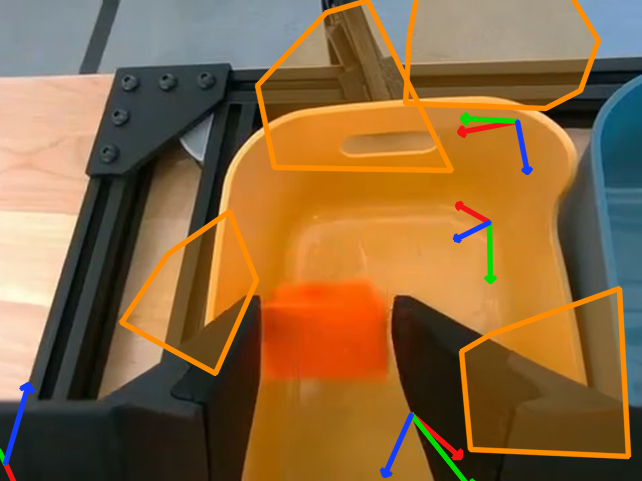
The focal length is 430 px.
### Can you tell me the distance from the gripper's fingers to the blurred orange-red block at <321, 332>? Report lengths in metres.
0.007 m

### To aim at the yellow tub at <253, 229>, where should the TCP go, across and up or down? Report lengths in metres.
left 0.021 m, then up 0.007 m

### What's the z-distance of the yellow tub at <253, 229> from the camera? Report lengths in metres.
0.159 m

